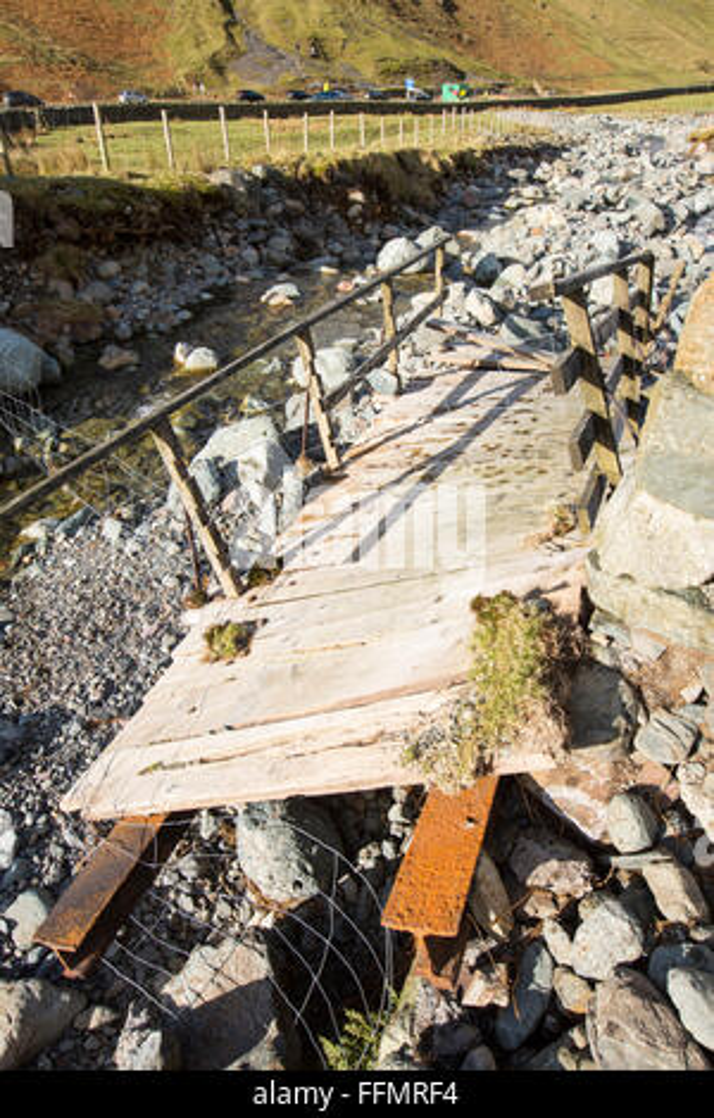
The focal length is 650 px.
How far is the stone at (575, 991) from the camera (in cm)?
282.9
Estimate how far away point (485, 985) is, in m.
3.010
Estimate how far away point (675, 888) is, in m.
2.891
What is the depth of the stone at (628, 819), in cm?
312.5
